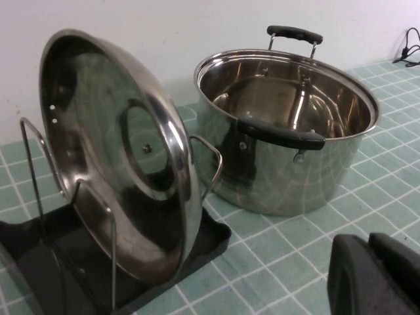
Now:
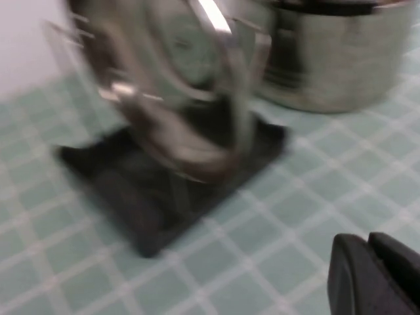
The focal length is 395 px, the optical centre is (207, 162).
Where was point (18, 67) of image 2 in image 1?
out of view
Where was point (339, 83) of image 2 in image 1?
[283, 194]
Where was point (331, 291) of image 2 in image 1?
on the gripper
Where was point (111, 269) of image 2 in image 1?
out of view
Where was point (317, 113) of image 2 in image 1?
[260, 215]
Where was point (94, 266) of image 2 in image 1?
out of view
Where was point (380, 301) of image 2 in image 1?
on the gripper
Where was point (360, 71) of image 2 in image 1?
[302, 187]
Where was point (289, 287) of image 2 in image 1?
out of view
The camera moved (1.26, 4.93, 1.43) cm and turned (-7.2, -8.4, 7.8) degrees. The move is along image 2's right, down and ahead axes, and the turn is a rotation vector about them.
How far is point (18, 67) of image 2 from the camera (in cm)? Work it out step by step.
In image 1: out of view, so can't triangulate
Depth by eye ≈ 54.3 cm
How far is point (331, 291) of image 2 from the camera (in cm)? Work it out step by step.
In image 1: it moves with the camera, so can't triangulate
Depth by eye ≈ 11.2 cm
